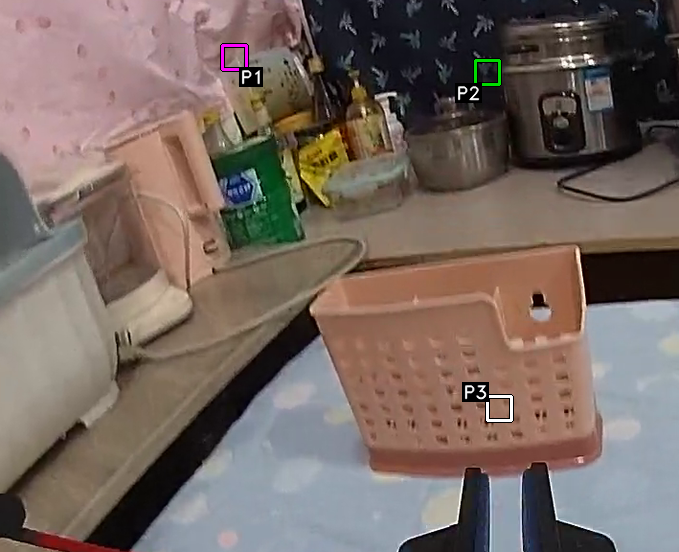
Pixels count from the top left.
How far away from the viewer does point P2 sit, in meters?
1.239
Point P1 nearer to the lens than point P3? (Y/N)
N.
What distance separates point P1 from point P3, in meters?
1.094
